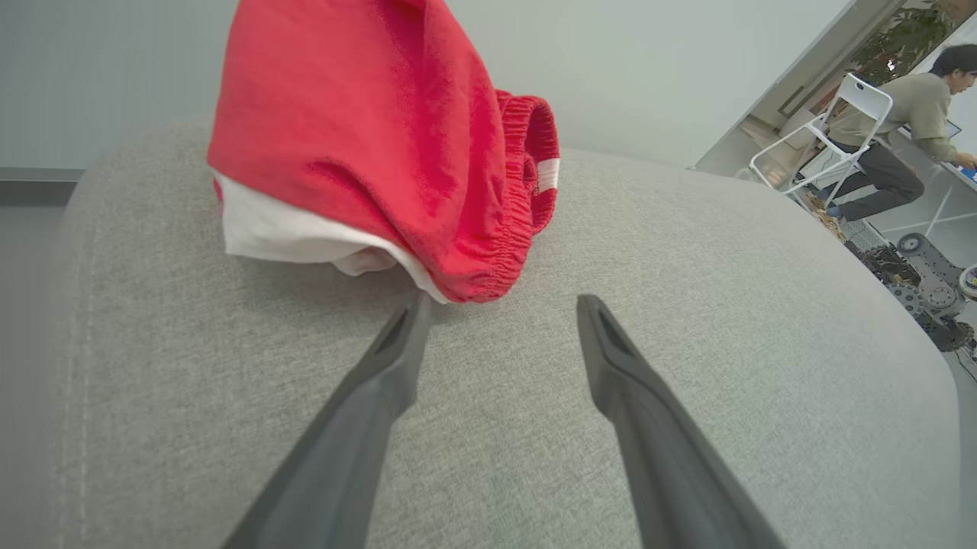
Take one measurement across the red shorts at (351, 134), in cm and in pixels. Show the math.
Physical size ≈ 15.3 cm
Endpoints: (216, 110), (558, 172)
Size in the image = √((558 - 216)² + (172 - 110)²) = 348 px
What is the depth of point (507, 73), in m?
0.57
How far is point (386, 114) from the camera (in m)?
0.13
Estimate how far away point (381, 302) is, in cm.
16.4
